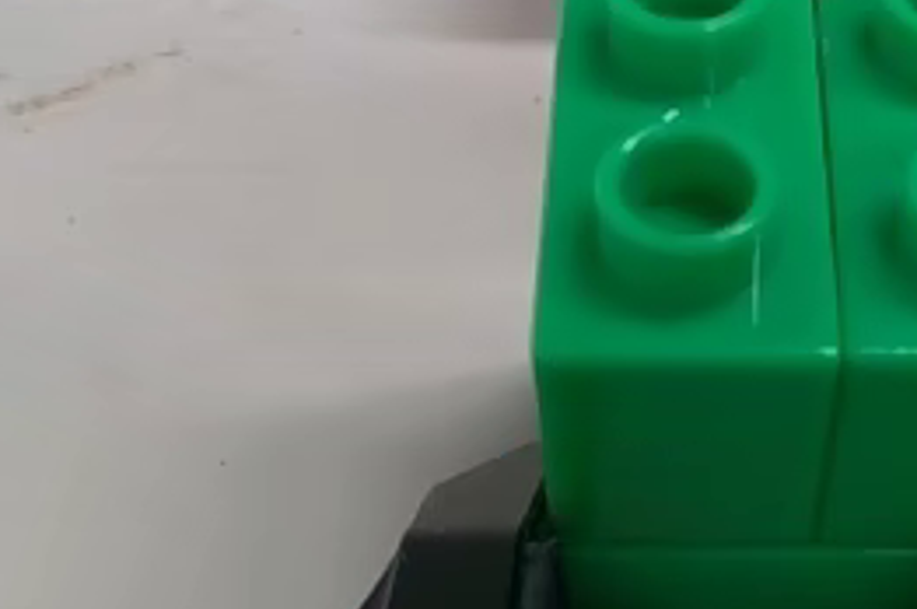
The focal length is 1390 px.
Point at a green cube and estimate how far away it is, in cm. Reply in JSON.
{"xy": [687, 306], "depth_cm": 7.6}
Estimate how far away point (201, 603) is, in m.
0.099
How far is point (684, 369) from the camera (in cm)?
7.4
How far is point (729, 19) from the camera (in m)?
0.085
